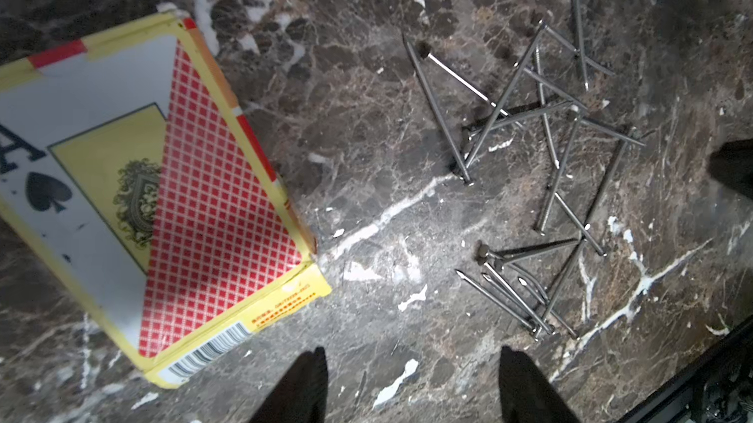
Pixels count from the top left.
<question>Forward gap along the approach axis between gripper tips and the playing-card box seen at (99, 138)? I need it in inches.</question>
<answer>About 1.2 in, forward only.</answer>
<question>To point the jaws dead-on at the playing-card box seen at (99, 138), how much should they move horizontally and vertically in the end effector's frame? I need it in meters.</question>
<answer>The sideways and vertical offset from the gripper's axis to the playing-card box seen at (99, 138) is 0.093 m left and 0.053 m up.</answer>
